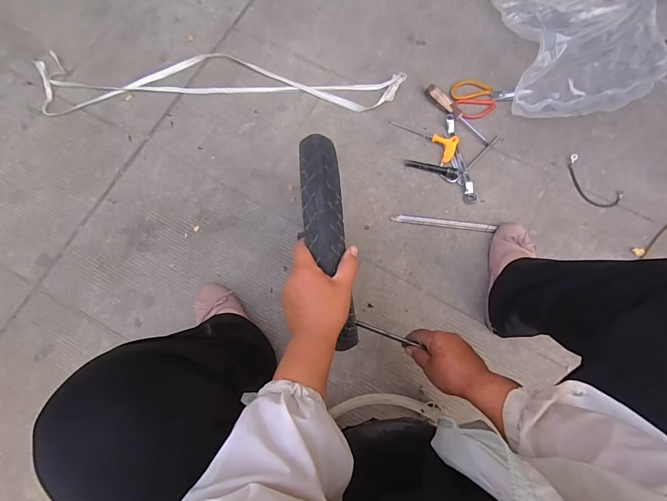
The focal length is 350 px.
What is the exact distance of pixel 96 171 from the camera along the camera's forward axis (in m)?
0.84

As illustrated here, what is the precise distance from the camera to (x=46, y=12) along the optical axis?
993 millimetres

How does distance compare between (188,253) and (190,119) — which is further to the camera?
(190,119)

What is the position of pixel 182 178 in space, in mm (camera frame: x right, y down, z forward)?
(-360, -172, 838)

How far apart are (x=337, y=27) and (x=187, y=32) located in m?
0.41

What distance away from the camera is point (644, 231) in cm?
80.9

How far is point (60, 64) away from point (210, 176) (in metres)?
0.55

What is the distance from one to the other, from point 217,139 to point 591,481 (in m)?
0.89

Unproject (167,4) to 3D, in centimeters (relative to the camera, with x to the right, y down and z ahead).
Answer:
(-46.6, -69.3, 99.0)

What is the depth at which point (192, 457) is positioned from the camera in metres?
0.36

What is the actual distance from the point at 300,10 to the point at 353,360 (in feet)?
3.07

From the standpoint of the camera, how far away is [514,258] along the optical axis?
740 millimetres

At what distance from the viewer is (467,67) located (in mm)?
932

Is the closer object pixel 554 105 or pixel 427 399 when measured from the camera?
pixel 427 399

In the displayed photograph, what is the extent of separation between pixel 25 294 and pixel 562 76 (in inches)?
54.29

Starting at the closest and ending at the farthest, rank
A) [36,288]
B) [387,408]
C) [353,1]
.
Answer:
[387,408], [36,288], [353,1]

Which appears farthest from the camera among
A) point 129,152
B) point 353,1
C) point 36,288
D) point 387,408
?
point 353,1

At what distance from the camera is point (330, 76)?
36.11 inches

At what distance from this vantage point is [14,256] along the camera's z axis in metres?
0.80

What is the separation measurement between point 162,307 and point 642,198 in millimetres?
1126

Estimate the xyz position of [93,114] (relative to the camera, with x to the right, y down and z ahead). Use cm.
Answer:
(-61.4, -34.6, 89.7)

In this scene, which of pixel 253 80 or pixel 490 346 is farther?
pixel 253 80

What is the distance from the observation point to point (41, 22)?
0.98m
